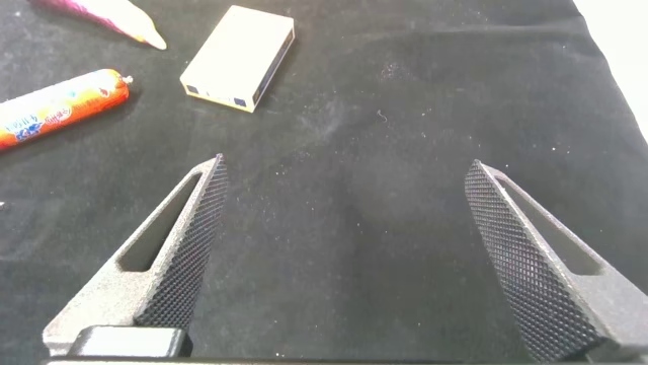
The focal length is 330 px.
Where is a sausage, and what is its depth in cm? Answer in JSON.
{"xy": [61, 106], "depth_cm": 24.7}
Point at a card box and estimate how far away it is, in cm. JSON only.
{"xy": [240, 58], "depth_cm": 26.2}
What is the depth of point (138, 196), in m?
0.232
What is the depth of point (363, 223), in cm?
21.8
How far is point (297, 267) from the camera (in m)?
0.207
